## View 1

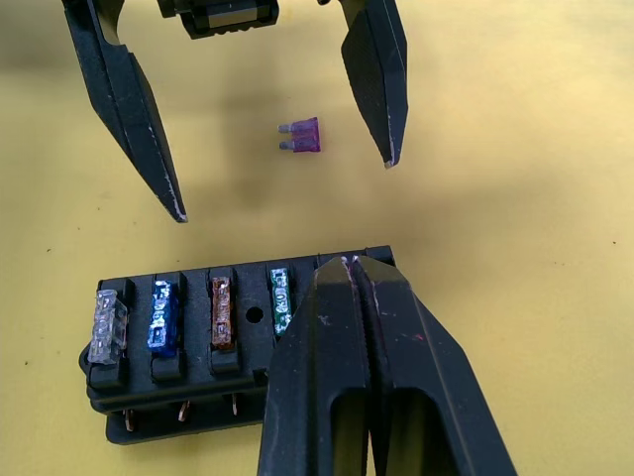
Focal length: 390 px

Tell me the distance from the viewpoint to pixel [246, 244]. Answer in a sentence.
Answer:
I'd say 15.7 cm.
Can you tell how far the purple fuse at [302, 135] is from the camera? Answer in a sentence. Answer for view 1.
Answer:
Its depth is about 17.8 cm.
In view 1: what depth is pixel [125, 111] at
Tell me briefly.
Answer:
Roughly 11.3 cm.
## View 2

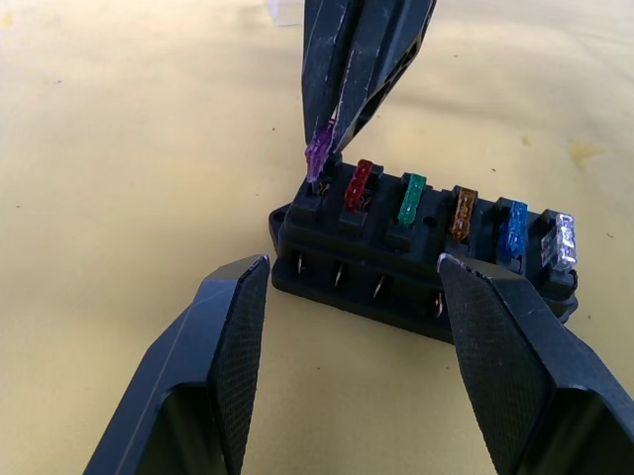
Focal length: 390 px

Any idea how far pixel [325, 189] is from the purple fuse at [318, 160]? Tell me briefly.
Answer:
Estimated: 1.2 cm.
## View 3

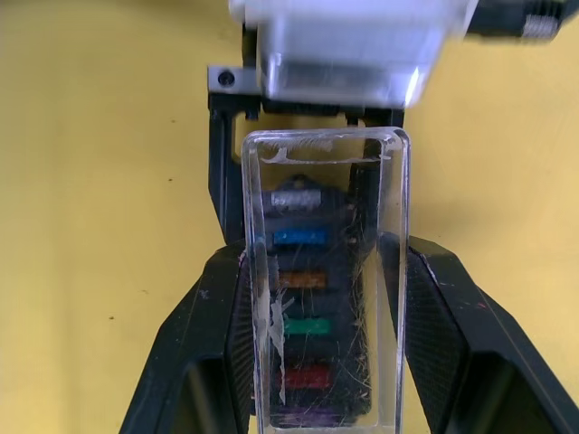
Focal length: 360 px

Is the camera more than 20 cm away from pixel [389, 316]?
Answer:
no
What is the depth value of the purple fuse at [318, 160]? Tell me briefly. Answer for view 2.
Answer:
Looks like 11.9 cm.
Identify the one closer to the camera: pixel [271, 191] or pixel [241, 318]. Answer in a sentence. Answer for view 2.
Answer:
Pixel [241, 318] sits closer.
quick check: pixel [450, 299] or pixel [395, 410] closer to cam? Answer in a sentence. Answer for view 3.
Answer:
The nearer one is pixel [450, 299].
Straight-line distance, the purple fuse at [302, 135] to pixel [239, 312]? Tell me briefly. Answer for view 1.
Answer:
Around 9.4 cm.
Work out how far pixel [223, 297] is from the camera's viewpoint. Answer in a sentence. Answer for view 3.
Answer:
I'd estimate 6.8 cm.
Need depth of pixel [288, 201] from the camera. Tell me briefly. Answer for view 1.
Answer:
Around 17.0 cm.
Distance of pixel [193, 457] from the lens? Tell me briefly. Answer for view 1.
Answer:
Roughly 12.3 cm.
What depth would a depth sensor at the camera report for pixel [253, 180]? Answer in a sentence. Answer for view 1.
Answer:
That's 17.3 cm.
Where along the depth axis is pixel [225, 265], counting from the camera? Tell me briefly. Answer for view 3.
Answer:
About 7.9 cm from the camera.
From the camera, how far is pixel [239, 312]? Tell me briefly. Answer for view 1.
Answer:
Looks like 11.6 cm.
